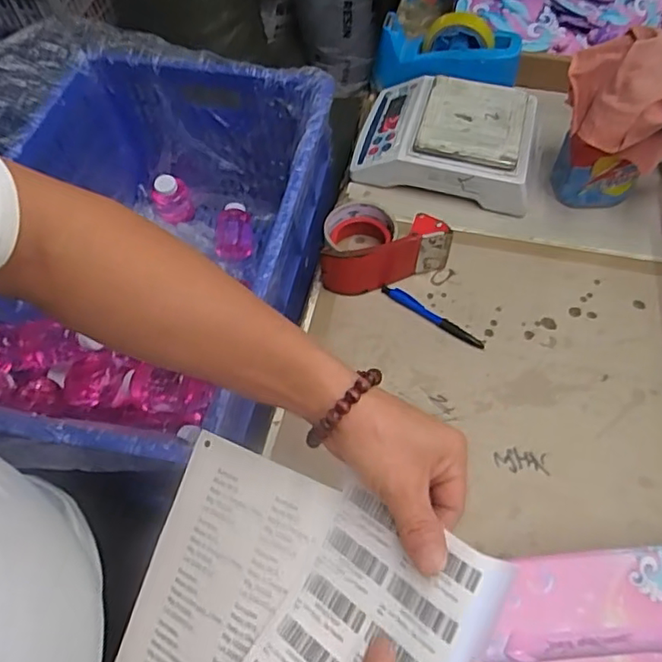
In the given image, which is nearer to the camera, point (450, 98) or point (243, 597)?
point (243, 597)

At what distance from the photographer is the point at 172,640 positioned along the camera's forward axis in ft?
1.355

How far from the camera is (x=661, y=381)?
23.28 inches

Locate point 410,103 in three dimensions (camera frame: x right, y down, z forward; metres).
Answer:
(0.110, -0.315, 0.756)

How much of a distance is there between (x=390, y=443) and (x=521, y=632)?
0.646ft

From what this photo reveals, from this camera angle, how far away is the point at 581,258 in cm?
67.0

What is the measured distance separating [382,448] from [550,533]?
0.279 meters

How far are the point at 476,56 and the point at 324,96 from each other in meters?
0.225

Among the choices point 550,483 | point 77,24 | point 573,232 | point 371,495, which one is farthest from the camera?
point 77,24

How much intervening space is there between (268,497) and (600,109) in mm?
499

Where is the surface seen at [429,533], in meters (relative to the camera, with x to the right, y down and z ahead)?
(0.056, 0.113, 0.336)

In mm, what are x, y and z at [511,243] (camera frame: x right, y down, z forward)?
(224, -110, 687)

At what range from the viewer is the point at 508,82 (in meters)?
0.734

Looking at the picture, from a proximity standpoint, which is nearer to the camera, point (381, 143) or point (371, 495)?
point (371, 495)

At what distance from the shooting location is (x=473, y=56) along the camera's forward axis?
73.0 cm

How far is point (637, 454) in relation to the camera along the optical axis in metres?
0.555

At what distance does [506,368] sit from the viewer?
0.603m

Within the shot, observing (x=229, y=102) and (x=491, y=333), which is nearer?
(x=491, y=333)

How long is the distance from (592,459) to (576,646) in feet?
0.602

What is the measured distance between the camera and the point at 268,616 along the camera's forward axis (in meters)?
0.388

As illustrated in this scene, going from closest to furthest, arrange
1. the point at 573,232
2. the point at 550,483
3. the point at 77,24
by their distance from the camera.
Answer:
1. the point at 550,483
2. the point at 573,232
3. the point at 77,24

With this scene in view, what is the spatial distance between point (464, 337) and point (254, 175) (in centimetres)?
43.9

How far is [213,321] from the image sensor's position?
351 millimetres
